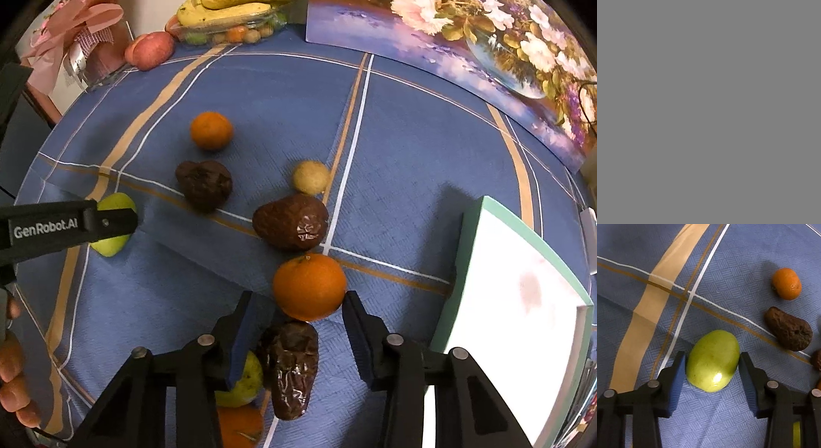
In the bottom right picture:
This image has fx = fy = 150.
Question: How wide is the green fruit at pixel [712, 360] from the gripper's point of view? Give it in centimeters. Digits only.
Answer: 4

Question: From where this photo was taken, how far away is the blue checked tablecloth at pixel [609, 269]? Give it in centimeters. Digits only.
Answer: 13

Question: How far off is the green fruit at pixel [712, 360] from whoever took this picture? Give it in centimeters. Digits only.
Answer: 10

